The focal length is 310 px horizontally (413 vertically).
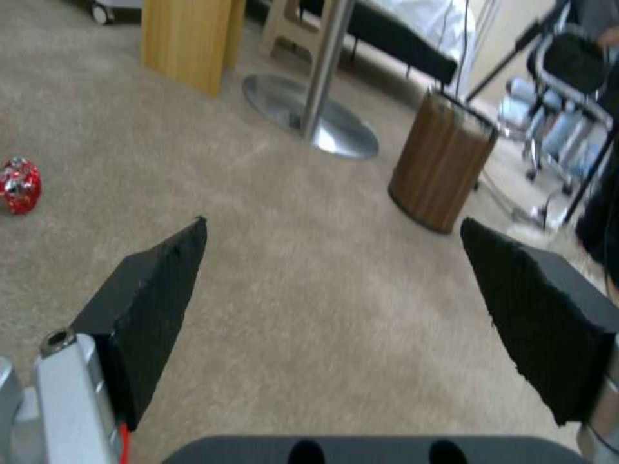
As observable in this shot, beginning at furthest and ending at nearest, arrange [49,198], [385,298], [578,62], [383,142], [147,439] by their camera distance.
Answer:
1. [578,62]
2. [383,142]
3. [385,298]
4. [49,198]
5. [147,439]

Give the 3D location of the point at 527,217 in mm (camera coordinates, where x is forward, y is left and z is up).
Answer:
(1424, -995, 52)

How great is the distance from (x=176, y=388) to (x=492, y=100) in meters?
5.10

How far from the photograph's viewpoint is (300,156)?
92.6 cm

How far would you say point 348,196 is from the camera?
87.3cm

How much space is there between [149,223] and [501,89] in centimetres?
499.2

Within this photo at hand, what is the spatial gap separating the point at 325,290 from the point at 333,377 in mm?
146

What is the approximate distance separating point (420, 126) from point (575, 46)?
5.253 ft

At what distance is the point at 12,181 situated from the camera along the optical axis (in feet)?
1.35

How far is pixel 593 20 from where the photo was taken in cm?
171.2

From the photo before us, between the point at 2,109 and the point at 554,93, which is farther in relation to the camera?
the point at 554,93

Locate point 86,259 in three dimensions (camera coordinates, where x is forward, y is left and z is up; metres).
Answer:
(0.430, 0.313, -0.028)

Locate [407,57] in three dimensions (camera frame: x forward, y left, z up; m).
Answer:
(1.892, -0.587, 0.800)

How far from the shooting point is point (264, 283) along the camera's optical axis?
529 mm

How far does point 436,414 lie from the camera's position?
0.47 metres

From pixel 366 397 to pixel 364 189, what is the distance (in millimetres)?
571

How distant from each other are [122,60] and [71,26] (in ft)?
0.59

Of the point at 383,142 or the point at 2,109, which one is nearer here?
the point at 2,109

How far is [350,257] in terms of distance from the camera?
0.68m

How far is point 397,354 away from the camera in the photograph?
526 mm

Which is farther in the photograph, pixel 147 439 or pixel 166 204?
pixel 166 204

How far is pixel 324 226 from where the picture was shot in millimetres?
722

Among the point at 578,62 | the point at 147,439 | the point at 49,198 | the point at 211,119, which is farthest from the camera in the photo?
the point at 578,62
